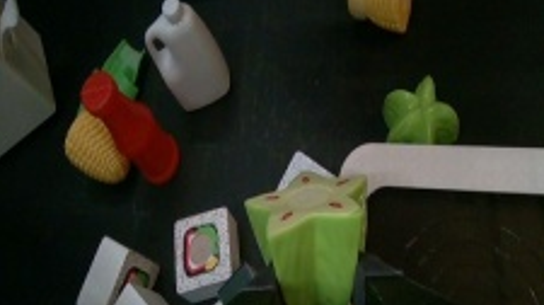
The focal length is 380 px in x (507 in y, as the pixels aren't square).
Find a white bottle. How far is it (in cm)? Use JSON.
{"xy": [182, 49], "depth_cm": 23.2}
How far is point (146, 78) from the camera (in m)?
0.29
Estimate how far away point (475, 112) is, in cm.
22.7
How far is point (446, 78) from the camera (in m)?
0.24
